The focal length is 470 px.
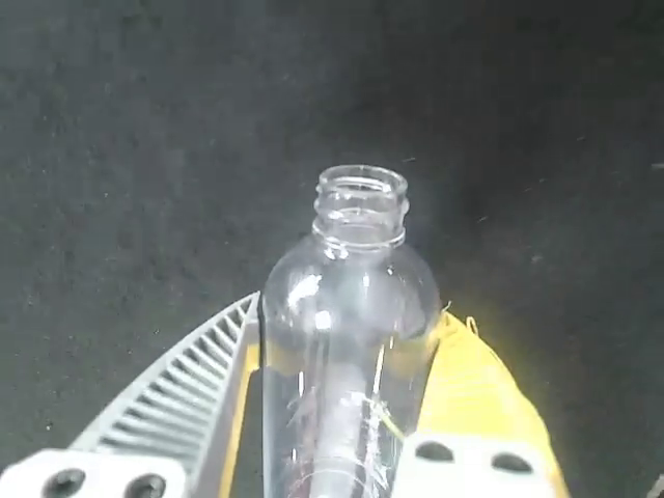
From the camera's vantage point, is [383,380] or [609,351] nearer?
[383,380]

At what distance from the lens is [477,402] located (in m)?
0.092

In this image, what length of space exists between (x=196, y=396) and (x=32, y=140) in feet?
0.458

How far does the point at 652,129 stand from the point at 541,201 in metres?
0.037

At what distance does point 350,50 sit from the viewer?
0.490ft

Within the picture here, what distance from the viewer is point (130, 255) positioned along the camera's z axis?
0.190 metres

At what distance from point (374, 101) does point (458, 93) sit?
2.6 cm

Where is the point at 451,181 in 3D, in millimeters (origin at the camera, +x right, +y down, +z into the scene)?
(44, -21, 158)

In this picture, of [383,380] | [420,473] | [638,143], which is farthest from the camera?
[638,143]

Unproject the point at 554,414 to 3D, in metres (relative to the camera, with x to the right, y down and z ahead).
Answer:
(0.091, 0.067, 0.184)

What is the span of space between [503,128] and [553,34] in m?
0.029

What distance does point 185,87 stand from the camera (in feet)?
0.533

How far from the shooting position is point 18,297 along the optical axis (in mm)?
206

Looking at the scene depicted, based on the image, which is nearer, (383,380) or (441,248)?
(383,380)

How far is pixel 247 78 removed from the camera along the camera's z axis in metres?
0.158

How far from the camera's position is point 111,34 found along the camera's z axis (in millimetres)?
161

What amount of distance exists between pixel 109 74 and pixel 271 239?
0.265 ft

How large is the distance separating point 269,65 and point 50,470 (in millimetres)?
128

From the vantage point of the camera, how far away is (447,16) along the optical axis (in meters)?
0.141

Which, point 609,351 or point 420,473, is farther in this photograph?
point 609,351

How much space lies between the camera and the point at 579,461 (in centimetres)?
18.9

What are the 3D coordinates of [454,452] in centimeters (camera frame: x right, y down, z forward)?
(2.2, 3.4, 7.6)

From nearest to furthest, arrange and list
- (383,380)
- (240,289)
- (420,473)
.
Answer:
(420,473)
(383,380)
(240,289)
